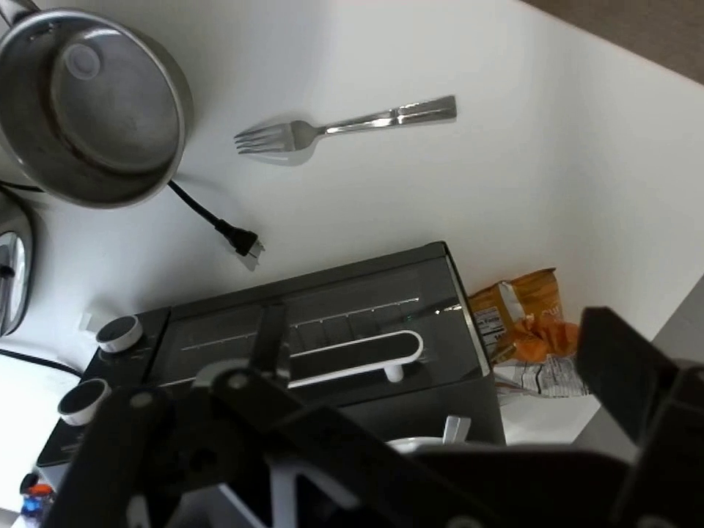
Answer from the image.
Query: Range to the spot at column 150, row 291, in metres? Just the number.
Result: 0.572
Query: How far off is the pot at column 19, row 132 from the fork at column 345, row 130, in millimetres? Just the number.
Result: 277
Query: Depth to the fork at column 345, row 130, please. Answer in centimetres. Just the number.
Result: 50.2
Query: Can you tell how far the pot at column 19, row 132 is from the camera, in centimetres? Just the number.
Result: 43.7
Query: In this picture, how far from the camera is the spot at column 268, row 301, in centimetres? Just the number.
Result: 52.2
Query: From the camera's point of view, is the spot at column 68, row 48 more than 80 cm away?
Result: no
